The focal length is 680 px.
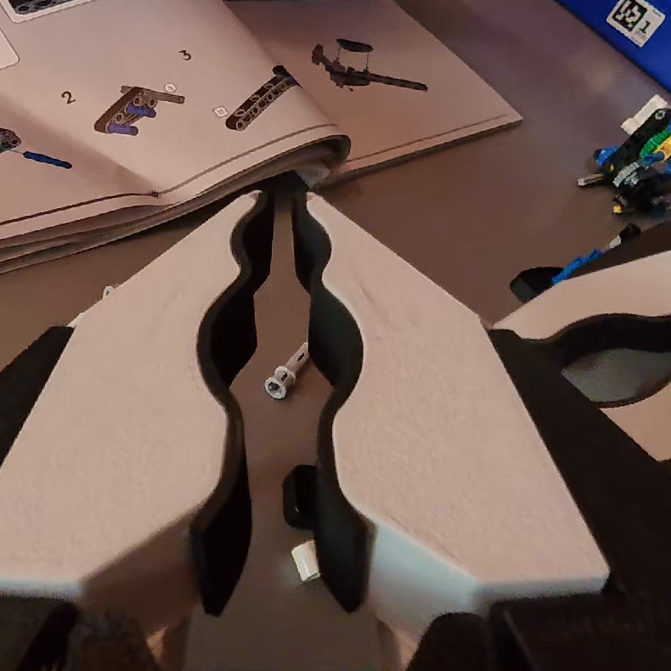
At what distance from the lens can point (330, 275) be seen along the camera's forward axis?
107mm

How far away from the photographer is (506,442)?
82mm

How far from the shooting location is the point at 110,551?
0.222 feet

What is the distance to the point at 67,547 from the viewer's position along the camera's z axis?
68mm

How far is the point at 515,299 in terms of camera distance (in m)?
0.306

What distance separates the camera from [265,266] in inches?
4.67

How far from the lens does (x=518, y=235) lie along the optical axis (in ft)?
1.106

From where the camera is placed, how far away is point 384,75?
1.220 feet

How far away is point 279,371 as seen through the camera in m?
0.214
